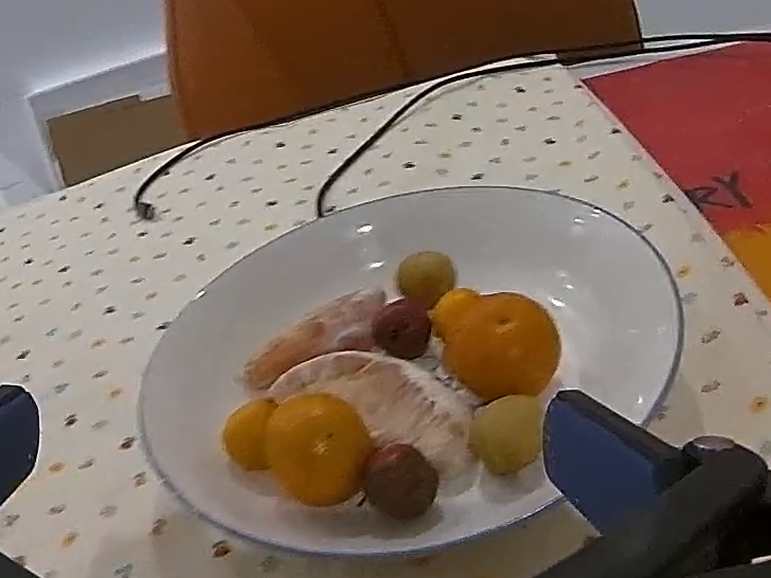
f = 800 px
Would the horizontal pixel coordinate of the centre be smaller than that of the white bowl at pixel x=567, y=253?
Yes.

Pushing the white bowl at pixel x=567, y=253 from its right side in the image, would it travel toward the middle or the edge of the photo?
The middle.

